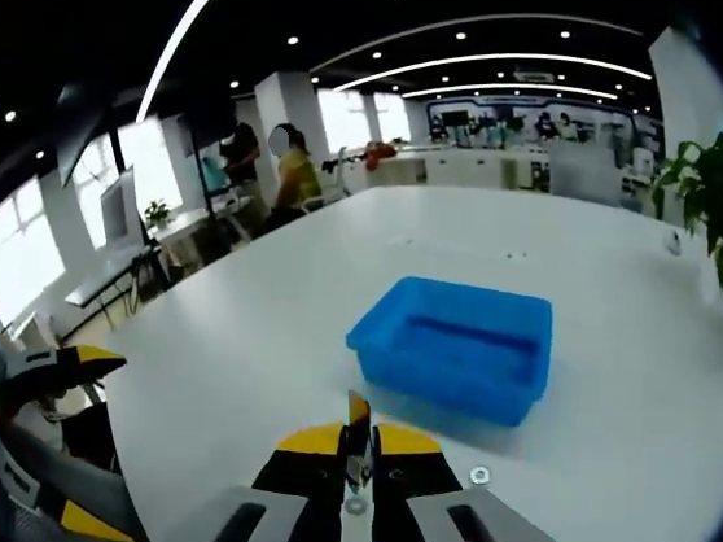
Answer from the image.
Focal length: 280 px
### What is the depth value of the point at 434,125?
approx. 5.06 metres

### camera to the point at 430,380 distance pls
approx. 0.20 metres

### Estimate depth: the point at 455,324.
approx. 0.29 metres

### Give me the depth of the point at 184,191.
approx. 3.80 metres

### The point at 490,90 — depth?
approx. 4.29 metres

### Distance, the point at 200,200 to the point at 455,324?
approx. 4.83 metres

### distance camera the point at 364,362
approx. 0.24 metres

